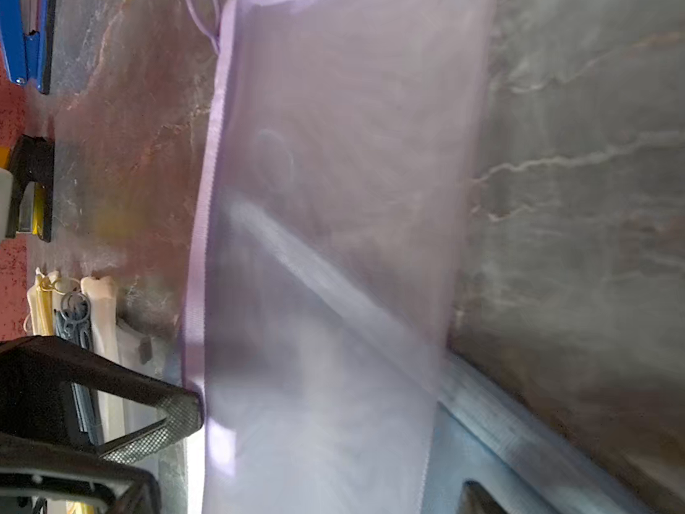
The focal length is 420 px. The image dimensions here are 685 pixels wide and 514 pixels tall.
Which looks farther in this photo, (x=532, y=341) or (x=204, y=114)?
(x=204, y=114)

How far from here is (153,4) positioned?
236 mm

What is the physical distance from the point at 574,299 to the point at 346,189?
7.0cm

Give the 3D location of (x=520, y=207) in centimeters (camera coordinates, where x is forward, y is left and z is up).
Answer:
(10.4, -4.1, 1.1)

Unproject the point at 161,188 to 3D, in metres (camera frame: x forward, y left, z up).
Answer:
(0.233, 0.106, 0.037)

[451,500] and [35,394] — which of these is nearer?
[451,500]

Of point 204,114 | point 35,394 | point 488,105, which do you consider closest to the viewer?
point 488,105

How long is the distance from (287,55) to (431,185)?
0.077 m

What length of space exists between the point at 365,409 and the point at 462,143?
79 millimetres

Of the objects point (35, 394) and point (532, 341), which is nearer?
point (532, 341)

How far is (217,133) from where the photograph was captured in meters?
0.158

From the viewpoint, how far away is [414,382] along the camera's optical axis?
0.123m

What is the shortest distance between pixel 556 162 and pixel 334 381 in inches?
3.47

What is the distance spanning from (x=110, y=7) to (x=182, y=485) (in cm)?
30.0

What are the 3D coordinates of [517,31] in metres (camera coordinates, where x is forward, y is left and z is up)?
(0.105, -0.040, 0.049)

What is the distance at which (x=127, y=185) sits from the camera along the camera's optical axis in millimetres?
268

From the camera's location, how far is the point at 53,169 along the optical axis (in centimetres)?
40.3

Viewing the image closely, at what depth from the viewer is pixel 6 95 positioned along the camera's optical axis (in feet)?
1.731

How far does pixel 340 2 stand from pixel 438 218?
0.074 meters

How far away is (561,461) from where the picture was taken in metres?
0.099

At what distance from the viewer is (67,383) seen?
16.5cm

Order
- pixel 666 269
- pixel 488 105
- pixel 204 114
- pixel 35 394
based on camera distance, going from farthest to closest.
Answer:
pixel 204 114, pixel 35 394, pixel 488 105, pixel 666 269

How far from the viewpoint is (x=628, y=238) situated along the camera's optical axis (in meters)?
0.091
